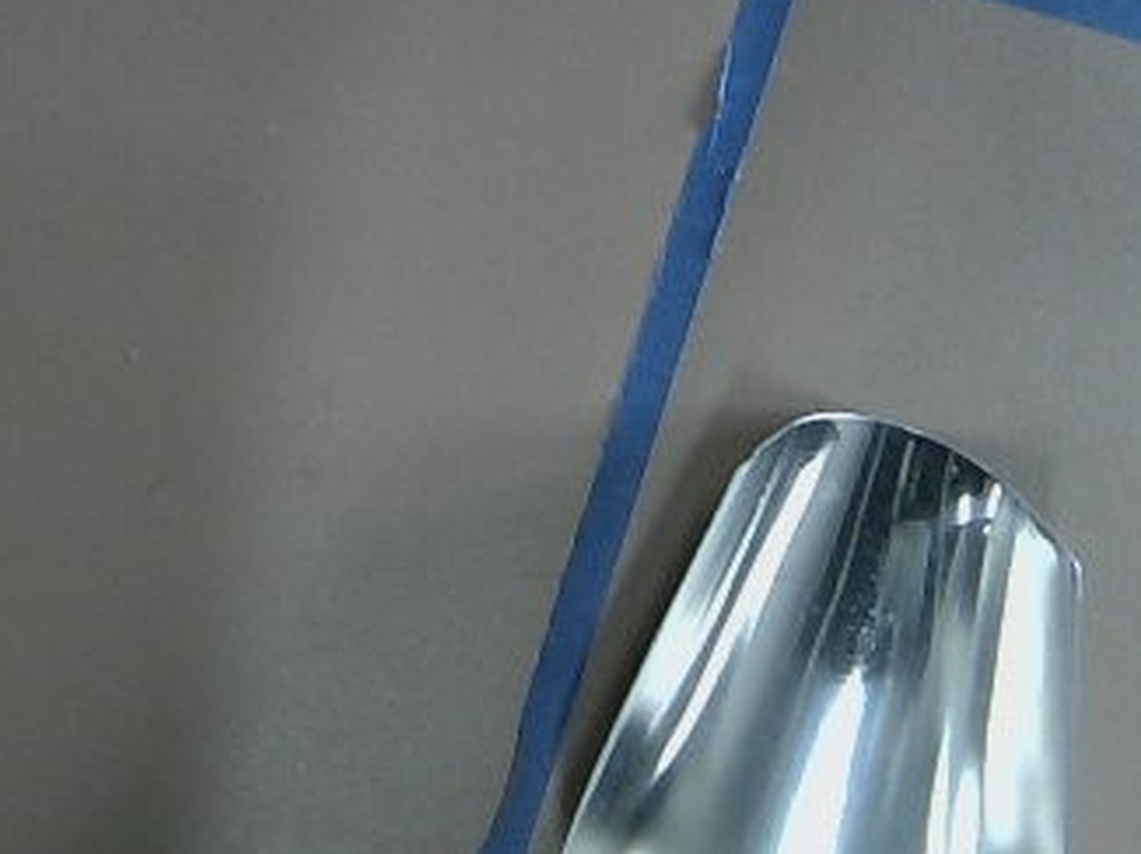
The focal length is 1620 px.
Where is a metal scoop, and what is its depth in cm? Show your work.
Position in the image: (813, 841)
Endpoints: (618, 723), (1066, 745)
Span in pixels = sqrt((1066 - 618)^2 + (745 - 723)^2) = 449 px
Actual span: about 9.0 cm
Depth = focal length * actual span / span in pixels = 1620 * 9.0 / 449 = 32.5 cm
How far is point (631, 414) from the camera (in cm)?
33.6
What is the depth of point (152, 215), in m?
0.334
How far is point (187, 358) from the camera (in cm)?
33.7
